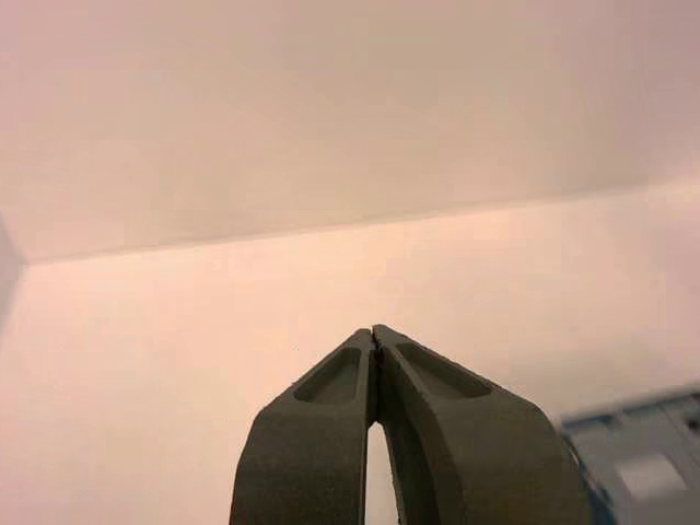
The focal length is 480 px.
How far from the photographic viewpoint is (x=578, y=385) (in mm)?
511

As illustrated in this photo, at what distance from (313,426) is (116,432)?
0.447 meters

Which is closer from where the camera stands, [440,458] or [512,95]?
[440,458]

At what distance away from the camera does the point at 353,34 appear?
1.586 ft

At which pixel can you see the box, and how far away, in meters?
(688, 448), 0.404 meters

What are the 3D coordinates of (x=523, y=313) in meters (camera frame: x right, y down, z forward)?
(0.210, 0.062, 0.577)

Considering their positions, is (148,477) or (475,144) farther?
(475,144)

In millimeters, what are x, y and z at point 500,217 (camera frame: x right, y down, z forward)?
(220, -67, 698)

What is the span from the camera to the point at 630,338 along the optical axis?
55.5cm

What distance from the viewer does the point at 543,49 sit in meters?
0.547

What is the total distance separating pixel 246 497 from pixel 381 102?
0.522 meters

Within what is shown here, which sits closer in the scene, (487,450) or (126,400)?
(487,450)

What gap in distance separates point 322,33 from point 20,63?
287mm

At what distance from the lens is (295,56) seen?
1.592 ft

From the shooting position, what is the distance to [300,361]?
51.4cm

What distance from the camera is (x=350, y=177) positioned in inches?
23.72

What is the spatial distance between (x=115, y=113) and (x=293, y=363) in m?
0.321

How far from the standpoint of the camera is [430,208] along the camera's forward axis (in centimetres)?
67.0
